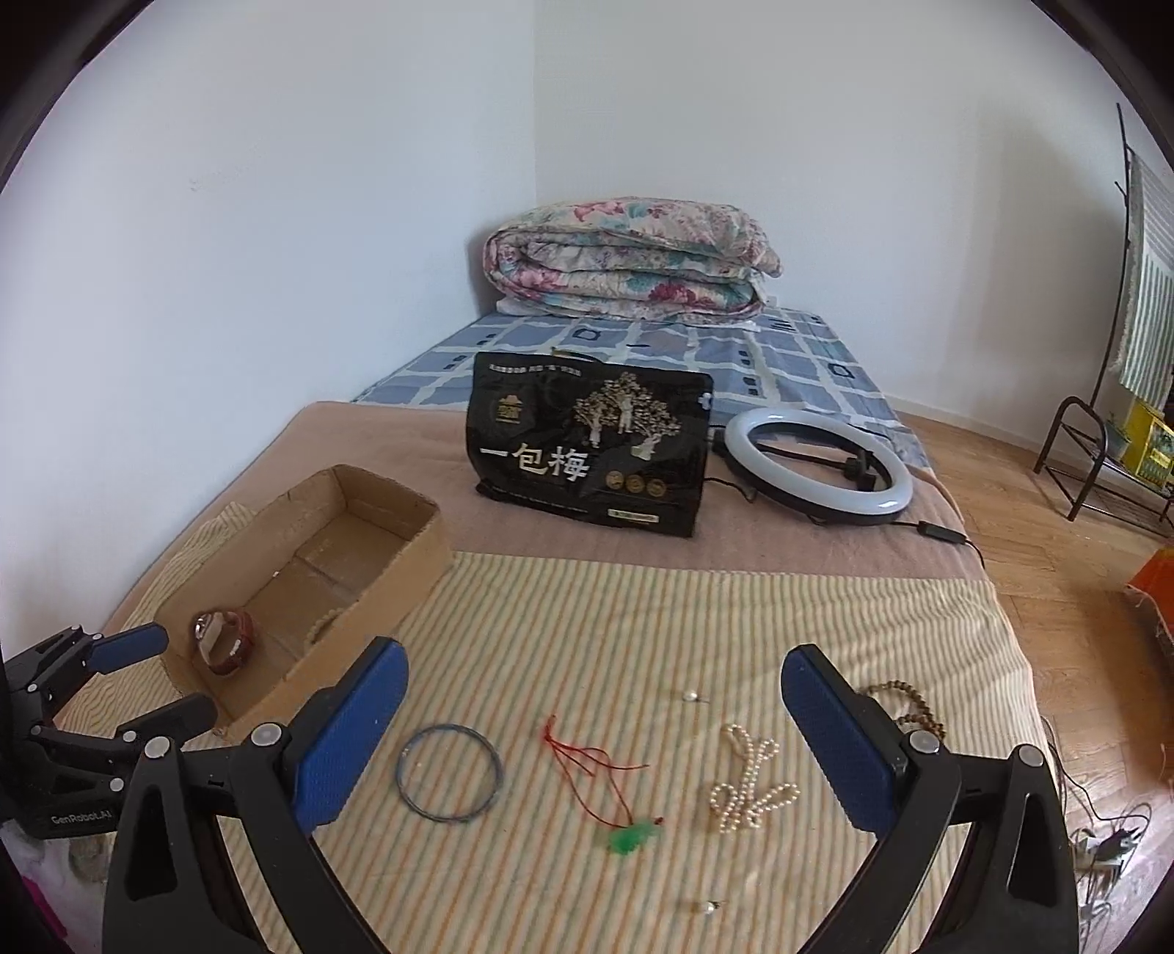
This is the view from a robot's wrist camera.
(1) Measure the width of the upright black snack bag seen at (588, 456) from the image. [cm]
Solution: 15.5 centimeters
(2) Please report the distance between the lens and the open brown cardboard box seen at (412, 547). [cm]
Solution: 32.2 centimeters
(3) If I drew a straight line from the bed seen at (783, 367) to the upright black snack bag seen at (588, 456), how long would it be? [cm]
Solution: 65.0 centimeters
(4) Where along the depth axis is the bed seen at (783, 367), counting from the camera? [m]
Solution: 0.859 meters
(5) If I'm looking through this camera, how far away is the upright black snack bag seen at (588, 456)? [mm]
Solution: 421 millimeters
